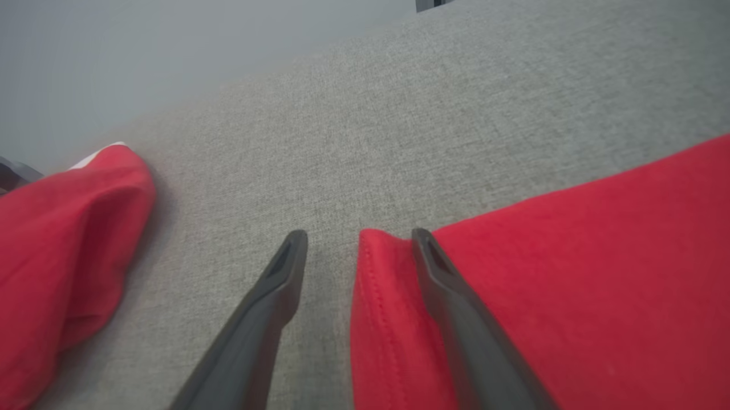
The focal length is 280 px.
**At which pixel can you see a red cloth, and how far away, in inches?**
[62, 239], 4.0 in

